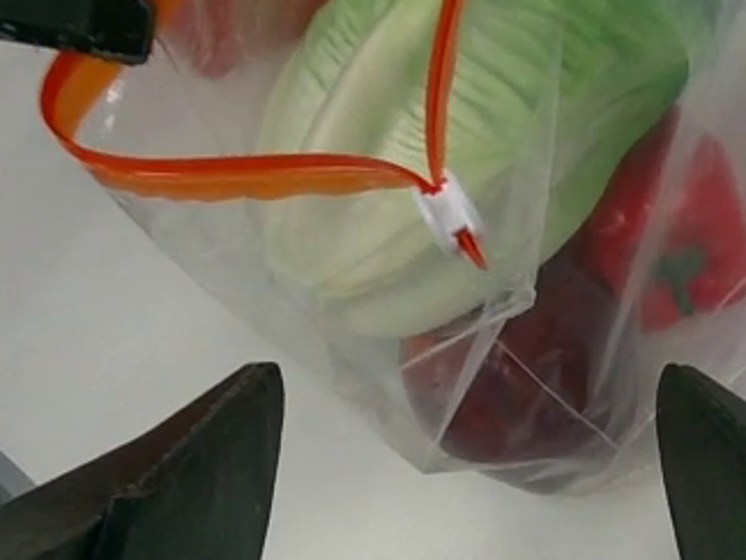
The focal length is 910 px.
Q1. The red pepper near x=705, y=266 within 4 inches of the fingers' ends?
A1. no

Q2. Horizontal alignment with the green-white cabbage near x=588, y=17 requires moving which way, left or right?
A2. right

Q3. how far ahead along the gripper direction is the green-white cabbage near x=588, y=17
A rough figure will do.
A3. around 0.12 metres

